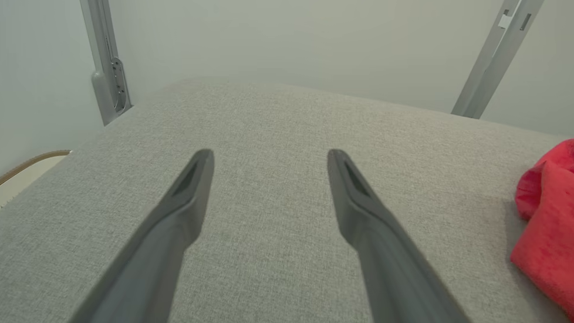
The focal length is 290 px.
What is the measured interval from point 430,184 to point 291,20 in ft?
1.772

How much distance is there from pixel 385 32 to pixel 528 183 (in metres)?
0.507

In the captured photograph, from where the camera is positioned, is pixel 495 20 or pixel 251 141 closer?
pixel 251 141

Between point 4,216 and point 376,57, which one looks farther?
point 376,57

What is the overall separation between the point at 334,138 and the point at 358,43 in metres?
0.443

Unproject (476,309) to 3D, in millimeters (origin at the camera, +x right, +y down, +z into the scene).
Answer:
(128, 100, 209)

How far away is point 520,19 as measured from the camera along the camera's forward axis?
2.025ft

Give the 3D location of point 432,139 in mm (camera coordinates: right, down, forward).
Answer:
(181, -28, 374)

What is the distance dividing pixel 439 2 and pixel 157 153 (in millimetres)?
655

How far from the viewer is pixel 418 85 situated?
0.730 metres

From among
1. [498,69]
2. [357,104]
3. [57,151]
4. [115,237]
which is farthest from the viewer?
[498,69]

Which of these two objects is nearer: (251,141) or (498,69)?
(251,141)

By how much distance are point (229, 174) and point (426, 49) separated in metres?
0.614

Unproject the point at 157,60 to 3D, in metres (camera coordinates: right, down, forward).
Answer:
(-0.379, -0.295, 0.788)

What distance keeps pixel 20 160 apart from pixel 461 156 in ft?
2.504

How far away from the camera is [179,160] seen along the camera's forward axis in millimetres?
288

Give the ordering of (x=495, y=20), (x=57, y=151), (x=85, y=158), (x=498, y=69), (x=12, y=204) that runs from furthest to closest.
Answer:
(x=498, y=69), (x=495, y=20), (x=57, y=151), (x=85, y=158), (x=12, y=204)

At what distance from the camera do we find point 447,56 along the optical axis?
2.229ft

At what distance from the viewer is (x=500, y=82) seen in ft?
2.293

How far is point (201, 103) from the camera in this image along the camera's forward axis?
395 mm

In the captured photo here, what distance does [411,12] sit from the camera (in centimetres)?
63.5

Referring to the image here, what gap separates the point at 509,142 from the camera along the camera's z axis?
0.397 meters

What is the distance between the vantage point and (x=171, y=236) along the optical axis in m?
0.071
